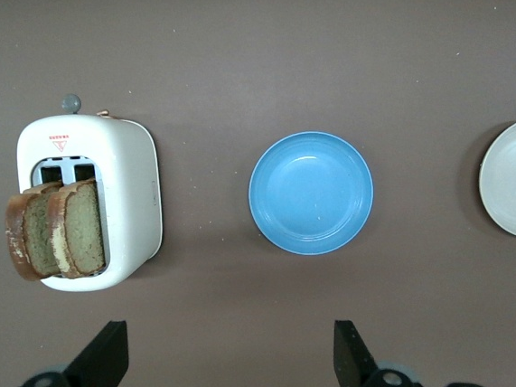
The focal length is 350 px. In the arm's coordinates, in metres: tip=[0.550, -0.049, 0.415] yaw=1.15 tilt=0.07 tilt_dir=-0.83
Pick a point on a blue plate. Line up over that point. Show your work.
Blue plate: pixel (310, 184)
Going straight down, the gripper lands at: (254, 196)
Error right in the image ~ 0.090 m
Error up in the image ~ 0.017 m
Image right, in the arm's axes = (cos(yaw), sin(yaw)) = (cos(1.15), sin(1.15)) = (0.408, 0.913)
Image up, in the arm's axes = (-sin(yaw), cos(yaw)) = (-0.913, 0.408)
Move = error right * image right + error up * image up = 0.090 * (0.408, 0.913) + 0.017 * (-0.913, 0.408) = (0.021, 0.089) m
Goal = tip + move = (0.550, -0.049) + (0.021, 0.089) = (0.571, 0.040) m
Distance to move = sqrt(0.021**2 + 0.089**2) = 0.091 m
Lined up before the move (within 0.02 m)? 0.091 >= 0.02, so no
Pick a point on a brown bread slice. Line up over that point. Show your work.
Brown bread slice: pixel (27, 230)
Going straight down, the gripper lands at: (254, 196)
Error right in the image ~ -0.237 m
Error up in the image ~ -0.001 m
Image right, in the arm's axes = (cos(yaw), sin(yaw)) = (cos(1.15), sin(1.15)) = (0.408, 0.913)
Image up, in the arm's axes = (-sin(yaw), cos(yaw)) = (-0.913, 0.408)
Move = error right * image right + error up * image up = -0.237 * (0.408, 0.913) + (-0.001) * (-0.913, 0.408) = (-0.096, -0.217) m
Goal = tip + move = (0.550, -0.049) + (-0.096, -0.217) = (0.454, -0.266) m
Distance to move = sqrt((-0.096)**2 + (-0.217)**2) = 0.237 m
Lined up before the move (within 0.02 m)? 0.237 >= 0.02, so no
